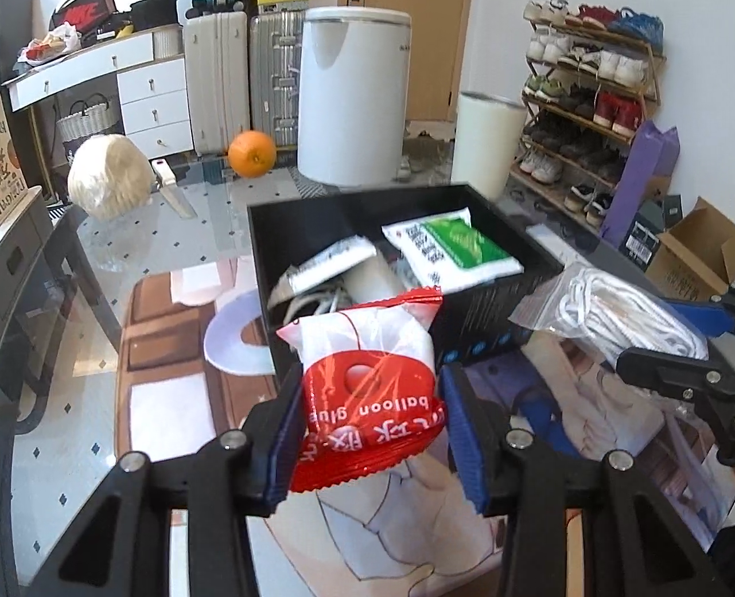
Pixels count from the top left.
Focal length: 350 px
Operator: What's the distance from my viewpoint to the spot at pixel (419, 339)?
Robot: I'd say 119 millimeters.
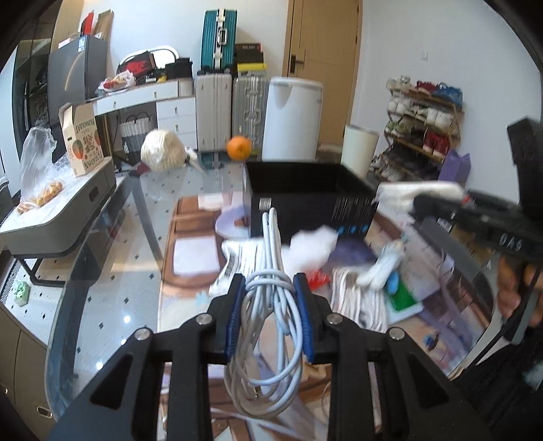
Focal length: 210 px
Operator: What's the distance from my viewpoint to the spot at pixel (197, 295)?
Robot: I'd say 200 millimeters.
